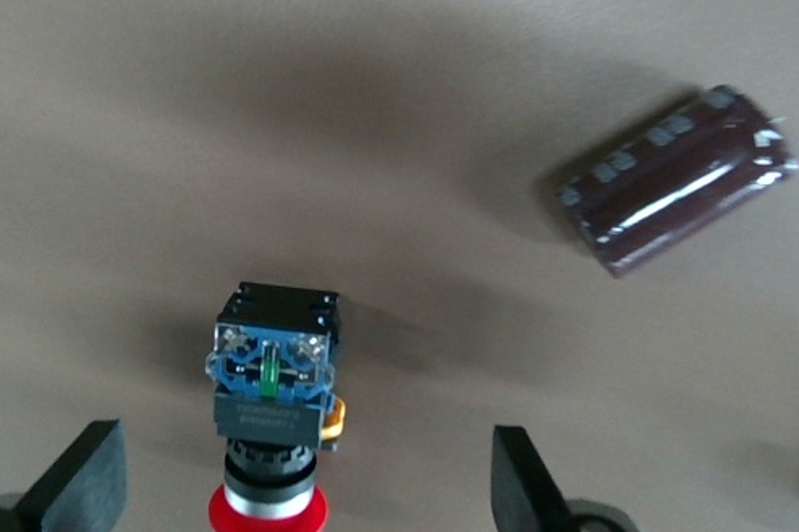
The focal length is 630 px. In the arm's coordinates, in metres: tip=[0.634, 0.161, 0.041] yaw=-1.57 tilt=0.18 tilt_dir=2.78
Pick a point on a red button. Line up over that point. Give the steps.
Red button: at (269, 426)
Where the gripper would land: (321, 399)
Offset right in the image ≈ -0.016 m
Offset up in the image ≈ -0.009 m
Image right, in the arm's axes = (cos(yaw), sin(yaw)) = (cos(-1.57), sin(-1.57)) = (0.001, -1.000)
Image up, in the arm's axes = (-sin(yaw), cos(yaw)) = (1.000, 0.001)
Move = offset right × image right + offset up × image up = -0.016 × (0.001, -1.000) + (-0.009) × (1.000, 0.001) = (-0.009, 0.016) m
Target = tip + move = (0.634, 0.161) + (-0.009, 0.016) = (0.625, 0.177) m
Distance to move = √((-0.009)² + 0.016²) = 0.018 m
Lined up to begin with (within 0.02 m)? 0.018 < 0.02, so yes
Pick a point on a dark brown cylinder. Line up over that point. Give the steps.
Dark brown cylinder: at (675, 178)
Where the gripper would land: (321, 399)
Offset right in the image ≈ 0.091 m
Offset up in the image ≈ 0.066 m
Image right, in the arm's axes = (cos(yaw), sin(yaw)) = (cos(-1.57), sin(-1.57)) = (0.001, -1.000)
Image up, in the arm's axes = (-sin(yaw), cos(yaw)) = (1.000, 0.001)
Move = offset right × image right + offset up × image up = 0.091 × (0.001, -1.000) + 0.066 × (1.000, 0.001) = (0.066, -0.091) m
Target = tip + move = (0.634, 0.161) + (0.066, -0.091) = (0.700, 0.070) m
Distance to move = √(0.066² + (-0.091)²) = 0.112 m
Lined up to begin with (within 0.02 m)? 0.112 ≥ 0.02, so no
